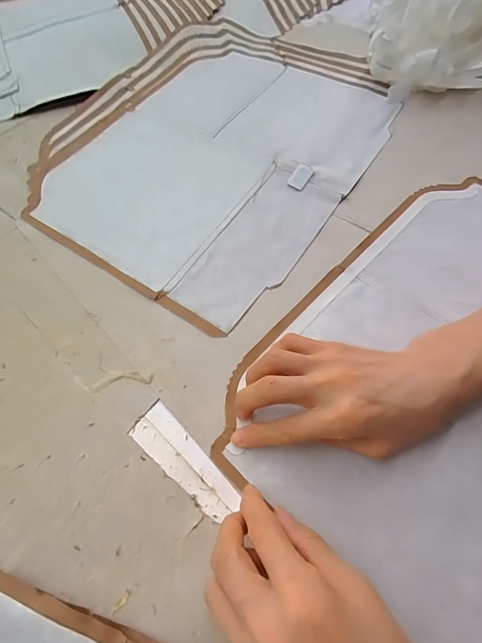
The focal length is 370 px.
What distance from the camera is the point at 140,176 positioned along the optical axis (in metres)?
0.43

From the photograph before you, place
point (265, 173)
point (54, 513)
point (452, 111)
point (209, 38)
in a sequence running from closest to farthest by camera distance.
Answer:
1. point (54, 513)
2. point (265, 173)
3. point (452, 111)
4. point (209, 38)

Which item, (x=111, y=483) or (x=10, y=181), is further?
(x=10, y=181)

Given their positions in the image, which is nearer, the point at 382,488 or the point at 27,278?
the point at 382,488

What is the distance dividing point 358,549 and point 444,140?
1.637 feet

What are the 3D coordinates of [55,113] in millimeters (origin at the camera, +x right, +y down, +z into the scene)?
(-261, -293, 514)

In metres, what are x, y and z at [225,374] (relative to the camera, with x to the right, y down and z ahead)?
(-0.013, 0.044, 0.306)

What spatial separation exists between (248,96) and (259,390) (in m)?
0.45

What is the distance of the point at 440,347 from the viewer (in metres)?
0.26

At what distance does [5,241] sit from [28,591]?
1.067 feet

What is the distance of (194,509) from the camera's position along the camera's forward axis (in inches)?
10.08

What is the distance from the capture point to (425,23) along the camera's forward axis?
0.49 metres

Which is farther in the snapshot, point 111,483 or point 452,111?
point 452,111

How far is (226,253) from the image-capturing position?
36.4cm

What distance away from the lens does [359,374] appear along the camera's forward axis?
0.24 meters

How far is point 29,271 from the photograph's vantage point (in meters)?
0.37

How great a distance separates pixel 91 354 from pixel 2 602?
173 millimetres

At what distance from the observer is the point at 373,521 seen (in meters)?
0.24

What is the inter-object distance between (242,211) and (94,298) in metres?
0.18

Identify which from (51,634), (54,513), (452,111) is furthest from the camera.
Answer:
(452,111)

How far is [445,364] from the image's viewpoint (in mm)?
245

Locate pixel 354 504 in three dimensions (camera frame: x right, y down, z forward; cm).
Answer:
(7.6, 12.3, 24.5)

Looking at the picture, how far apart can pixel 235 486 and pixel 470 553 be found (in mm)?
155
